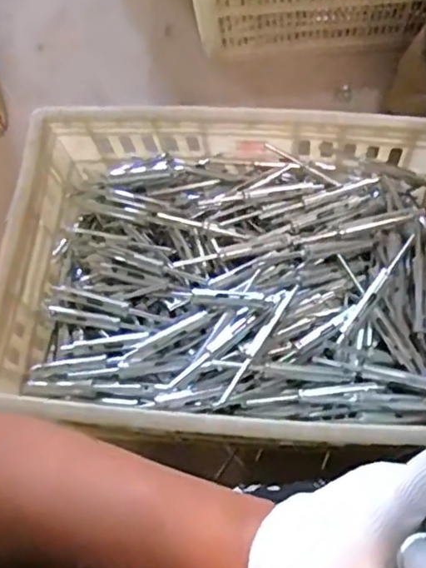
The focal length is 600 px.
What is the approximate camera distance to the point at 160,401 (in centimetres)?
66.3

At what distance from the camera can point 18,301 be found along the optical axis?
26.31 inches

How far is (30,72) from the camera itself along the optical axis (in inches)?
38.07

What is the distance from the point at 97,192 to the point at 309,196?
0.898ft

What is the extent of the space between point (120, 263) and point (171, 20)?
1.953 feet

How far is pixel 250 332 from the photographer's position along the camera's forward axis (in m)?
0.668

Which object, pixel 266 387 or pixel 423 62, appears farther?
pixel 423 62

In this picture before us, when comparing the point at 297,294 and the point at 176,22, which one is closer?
the point at 297,294

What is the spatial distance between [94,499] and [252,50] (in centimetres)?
92.4

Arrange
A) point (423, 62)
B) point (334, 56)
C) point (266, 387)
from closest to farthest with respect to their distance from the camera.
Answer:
point (266, 387), point (423, 62), point (334, 56)

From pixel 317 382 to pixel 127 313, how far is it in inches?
9.23

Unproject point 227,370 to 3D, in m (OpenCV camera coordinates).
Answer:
(0.017, 0.095, 0.674)

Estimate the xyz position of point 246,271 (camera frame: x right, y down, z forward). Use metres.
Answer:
(0.040, -0.016, 0.705)

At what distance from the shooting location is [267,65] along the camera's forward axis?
1100 millimetres

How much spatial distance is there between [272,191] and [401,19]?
0.484 m

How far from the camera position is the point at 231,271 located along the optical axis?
2.348 feet

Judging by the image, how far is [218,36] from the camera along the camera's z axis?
101.7cm

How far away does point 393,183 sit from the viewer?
0.752 meters

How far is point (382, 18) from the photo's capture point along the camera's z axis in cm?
98.3

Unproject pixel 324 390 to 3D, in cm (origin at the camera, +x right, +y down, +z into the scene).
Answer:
(12.3, 11.6, 65.7)

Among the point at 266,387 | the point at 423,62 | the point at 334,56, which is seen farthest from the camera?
the point at 334,56

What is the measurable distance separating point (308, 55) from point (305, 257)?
0.551 meters

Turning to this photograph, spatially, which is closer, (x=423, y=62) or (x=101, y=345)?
(x=101, y=345)
